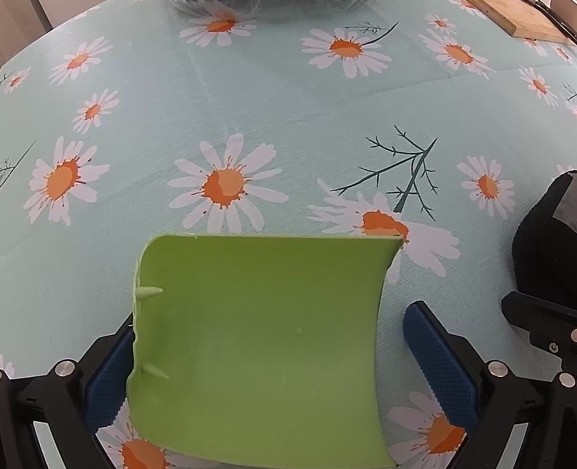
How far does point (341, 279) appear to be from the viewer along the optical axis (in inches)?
3.87

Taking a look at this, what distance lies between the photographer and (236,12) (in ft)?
0.59

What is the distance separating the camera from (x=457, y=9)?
0.22m

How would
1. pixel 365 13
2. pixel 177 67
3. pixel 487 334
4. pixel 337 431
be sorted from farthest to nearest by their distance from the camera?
pixel 365 13 → pixel 177 67 → pixel 487 334 → pixel 337 431

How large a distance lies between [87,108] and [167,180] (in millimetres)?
100

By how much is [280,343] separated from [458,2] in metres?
0.41

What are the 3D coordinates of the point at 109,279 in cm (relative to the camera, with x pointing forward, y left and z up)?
(11.7, 8.2, -2.1)

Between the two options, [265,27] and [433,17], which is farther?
[433,17]

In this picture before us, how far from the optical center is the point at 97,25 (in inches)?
7.91

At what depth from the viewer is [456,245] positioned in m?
0.13

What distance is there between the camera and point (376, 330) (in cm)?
11.1

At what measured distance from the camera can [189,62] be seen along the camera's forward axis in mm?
168

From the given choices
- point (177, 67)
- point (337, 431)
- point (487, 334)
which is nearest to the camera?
point (337, 431)

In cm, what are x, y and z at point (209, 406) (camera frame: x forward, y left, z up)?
(9.1, 2.7, -6.2)

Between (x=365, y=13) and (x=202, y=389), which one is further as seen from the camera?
(x=365, y=13)

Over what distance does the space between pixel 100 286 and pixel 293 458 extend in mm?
108

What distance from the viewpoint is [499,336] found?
111 millimetres

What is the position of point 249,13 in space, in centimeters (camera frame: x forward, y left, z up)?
(18.2, 2.9, 17.0)

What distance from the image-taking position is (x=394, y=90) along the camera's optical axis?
16.1cm

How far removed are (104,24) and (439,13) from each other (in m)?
0.34

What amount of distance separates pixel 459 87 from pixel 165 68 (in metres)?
0.21

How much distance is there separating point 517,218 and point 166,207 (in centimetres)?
18.8

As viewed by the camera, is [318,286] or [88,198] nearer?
[318,286]
